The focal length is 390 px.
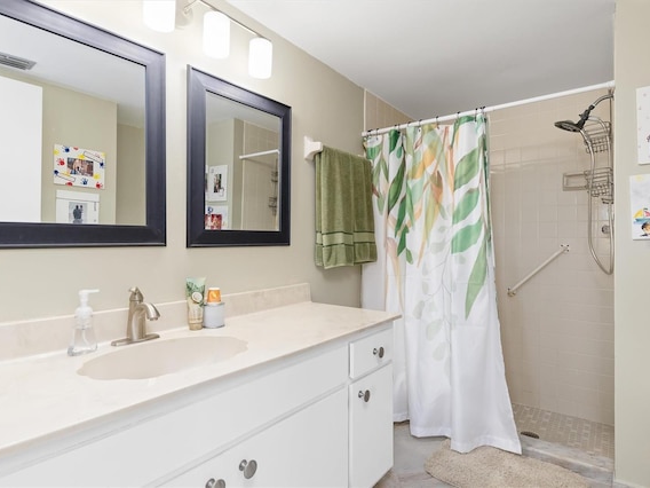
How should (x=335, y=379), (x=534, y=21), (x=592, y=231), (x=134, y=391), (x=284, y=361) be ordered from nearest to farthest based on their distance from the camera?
(x=134, y=391)
(x=284, y=361)
(x=335, y=379)
(x=534, y=21)
(x=592, y=231)

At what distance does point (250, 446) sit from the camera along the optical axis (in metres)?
1.08

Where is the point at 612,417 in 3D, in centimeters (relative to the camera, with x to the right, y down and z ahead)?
(184, 111, 252)

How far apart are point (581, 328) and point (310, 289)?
1885mm

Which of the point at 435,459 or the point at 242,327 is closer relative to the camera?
the point at 242,327

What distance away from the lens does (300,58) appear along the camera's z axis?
213 centimetres

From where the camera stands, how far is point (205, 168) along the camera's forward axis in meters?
1.61

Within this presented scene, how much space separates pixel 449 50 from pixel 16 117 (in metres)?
2.03

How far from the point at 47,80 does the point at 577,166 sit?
116 inches

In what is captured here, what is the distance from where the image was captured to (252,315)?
1750 millimetres

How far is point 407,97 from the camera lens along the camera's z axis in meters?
2.84

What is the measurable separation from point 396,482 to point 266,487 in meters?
0.94

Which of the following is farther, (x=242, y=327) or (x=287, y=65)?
(x=287, y=65)

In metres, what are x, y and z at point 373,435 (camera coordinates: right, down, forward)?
(0.20, 0.80, 1.63)

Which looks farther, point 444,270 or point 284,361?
point 444,270

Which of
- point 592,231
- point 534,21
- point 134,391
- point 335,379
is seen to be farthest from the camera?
point 592,231

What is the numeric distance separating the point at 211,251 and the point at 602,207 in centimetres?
247

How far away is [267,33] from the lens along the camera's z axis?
194 centimetres

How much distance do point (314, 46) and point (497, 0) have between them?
0.90 meters

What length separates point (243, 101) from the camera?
1780mm

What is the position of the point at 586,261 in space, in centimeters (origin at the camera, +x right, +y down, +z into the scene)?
(174, 12, 262)

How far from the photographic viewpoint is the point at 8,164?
109cm

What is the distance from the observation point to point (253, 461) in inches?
42.5
